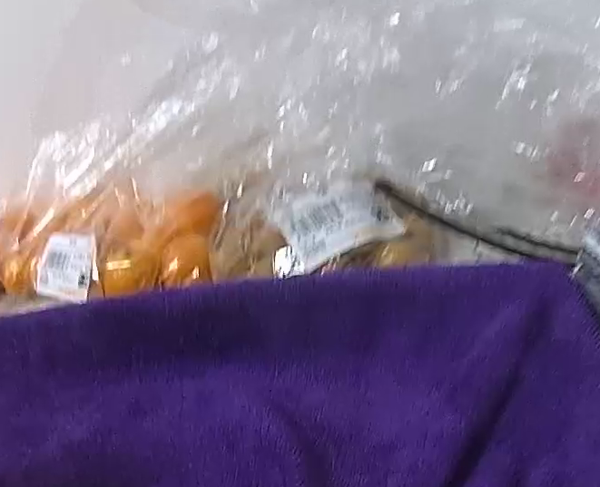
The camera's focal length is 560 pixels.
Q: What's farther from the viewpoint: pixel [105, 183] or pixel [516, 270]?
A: pixel [105, 183]
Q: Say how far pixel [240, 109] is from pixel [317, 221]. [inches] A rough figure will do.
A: about 4 in
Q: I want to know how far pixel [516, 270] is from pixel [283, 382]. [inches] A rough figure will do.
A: about 4 in
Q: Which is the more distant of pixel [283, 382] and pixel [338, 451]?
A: pixel [283, 382]
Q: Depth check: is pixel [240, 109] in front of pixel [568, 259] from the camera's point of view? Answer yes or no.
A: no
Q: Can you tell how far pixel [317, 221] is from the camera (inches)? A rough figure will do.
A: about 10 in
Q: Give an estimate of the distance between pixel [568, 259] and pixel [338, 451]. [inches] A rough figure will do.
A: about 5 in
